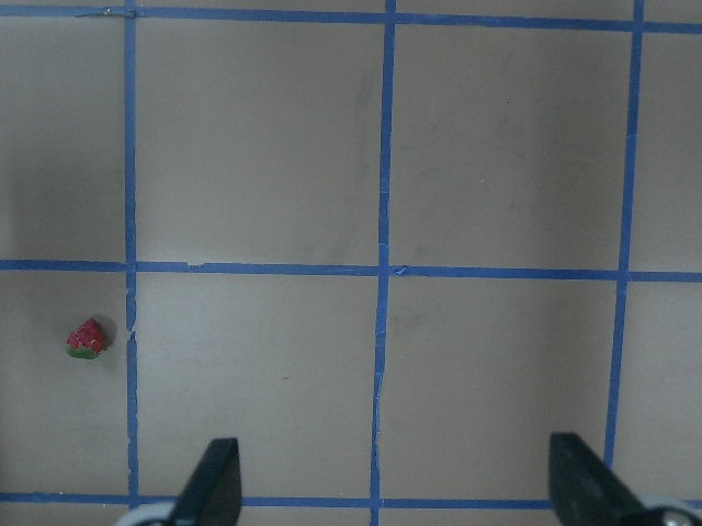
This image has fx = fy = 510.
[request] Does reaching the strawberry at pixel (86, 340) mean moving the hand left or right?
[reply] Left.
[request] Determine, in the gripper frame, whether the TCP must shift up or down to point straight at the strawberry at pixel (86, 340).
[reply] Down.
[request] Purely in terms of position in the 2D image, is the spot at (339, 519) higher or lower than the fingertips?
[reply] Lower.
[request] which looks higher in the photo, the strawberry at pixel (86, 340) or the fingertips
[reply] The strawberry at pixel (86, 340).
